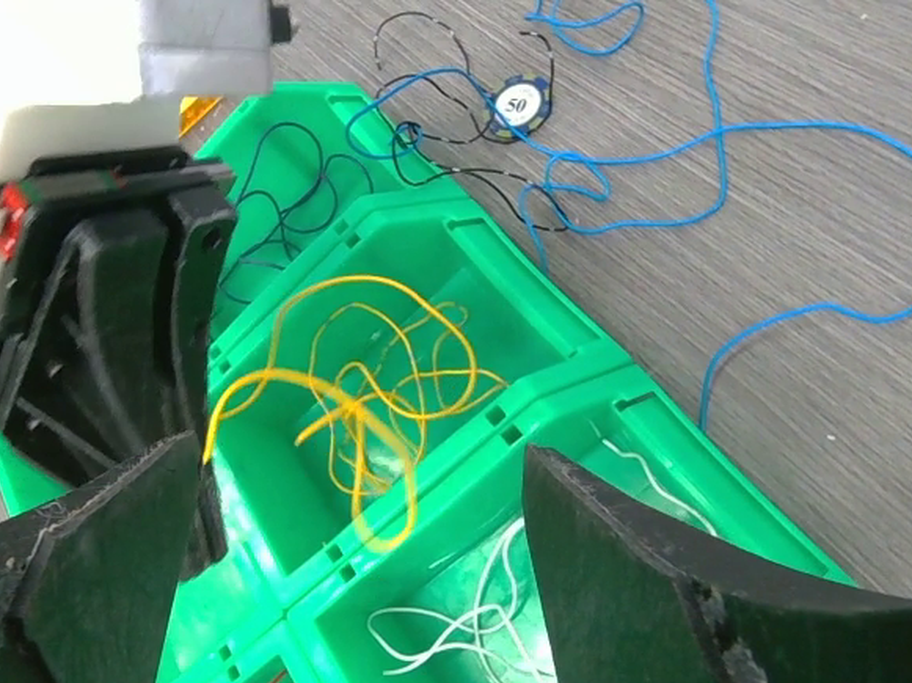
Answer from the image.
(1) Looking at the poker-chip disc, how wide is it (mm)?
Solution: 31 millimetres
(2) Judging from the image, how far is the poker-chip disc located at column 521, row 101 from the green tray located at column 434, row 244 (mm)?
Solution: 111 millimetres
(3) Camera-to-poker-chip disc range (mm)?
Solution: 384 millimetres
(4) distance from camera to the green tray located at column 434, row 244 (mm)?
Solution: 345 millimetres
